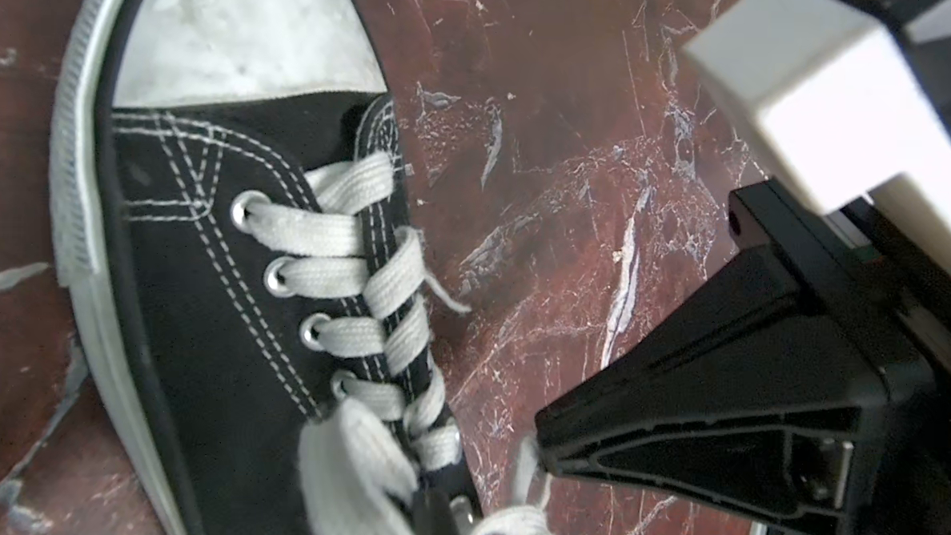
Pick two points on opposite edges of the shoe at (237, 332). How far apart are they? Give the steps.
Actual size: about 7.7 cm
Opposite edges: (97, 386), (421, 262)
Size in pixels = sqrt((421 - 97)^2 + (386 - 262)^2) = 347 px
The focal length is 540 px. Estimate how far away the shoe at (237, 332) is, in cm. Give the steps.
Depth = focal length * actual size / size in pixels = 540 * 7.7 / 347 = 12.0 cm
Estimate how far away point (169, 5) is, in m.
0.12
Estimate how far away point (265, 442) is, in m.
0.13
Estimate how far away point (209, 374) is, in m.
0.12
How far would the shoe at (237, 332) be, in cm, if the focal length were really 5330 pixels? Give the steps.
Depth = focal length * actual size / size in pixels = 5330 * 7.7 / 347 = 118.3 cm
